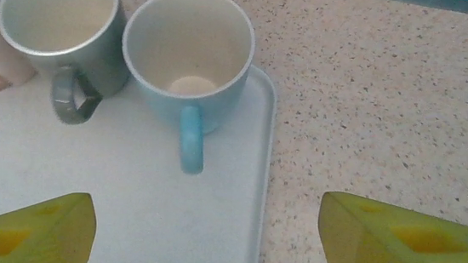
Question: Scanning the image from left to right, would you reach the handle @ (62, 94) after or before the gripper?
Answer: before

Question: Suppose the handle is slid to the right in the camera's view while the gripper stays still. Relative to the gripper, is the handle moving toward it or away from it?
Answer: toward it

